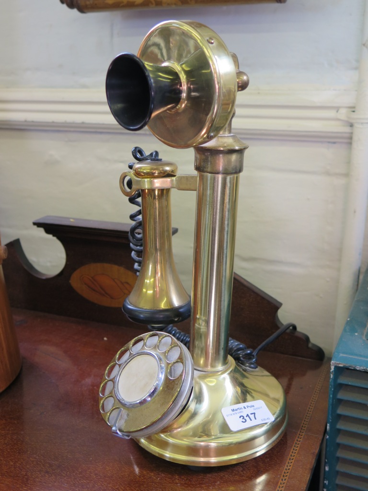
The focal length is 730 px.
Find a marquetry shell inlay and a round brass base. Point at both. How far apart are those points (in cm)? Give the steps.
Marquetry shell inlay: at (103, 283), depth ≈ 74.4 cm
Round brass base: at (212, 426), depth ≈ 52.4 cm
Difference across the image ≈ 13.6 cm
Depth difference = 74.4 − 52.4 = 22.0 cm
Distance = √(difference across the image² + depth difference²) = √(13.6² + 22.0²) = 25.9 cm
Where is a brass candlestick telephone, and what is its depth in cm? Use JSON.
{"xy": [155, 361], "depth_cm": 53.8}
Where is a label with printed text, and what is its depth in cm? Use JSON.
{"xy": [247, 415], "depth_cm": 53.5}
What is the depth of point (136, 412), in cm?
51.9
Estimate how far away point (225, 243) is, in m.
0.530
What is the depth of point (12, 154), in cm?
85.6
